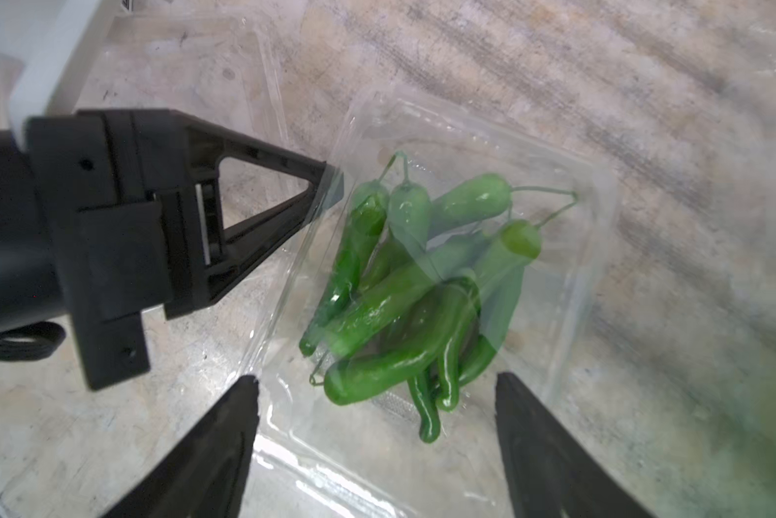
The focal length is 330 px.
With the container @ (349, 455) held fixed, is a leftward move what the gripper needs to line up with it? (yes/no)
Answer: Yes
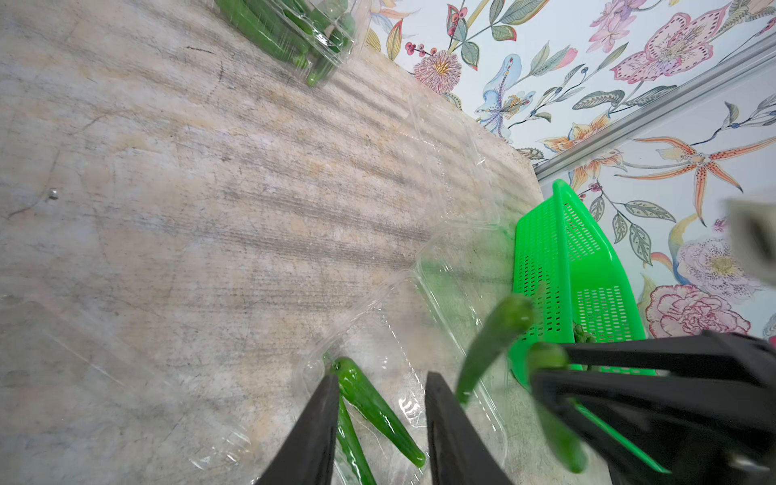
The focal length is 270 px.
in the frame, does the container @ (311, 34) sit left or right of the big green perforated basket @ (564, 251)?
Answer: left
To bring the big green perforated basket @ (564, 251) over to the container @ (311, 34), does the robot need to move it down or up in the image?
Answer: up
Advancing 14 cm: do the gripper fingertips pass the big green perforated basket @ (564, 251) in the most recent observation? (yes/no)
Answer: No
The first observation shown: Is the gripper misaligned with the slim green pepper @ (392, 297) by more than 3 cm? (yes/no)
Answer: No
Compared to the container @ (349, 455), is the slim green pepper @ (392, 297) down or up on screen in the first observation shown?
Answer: up
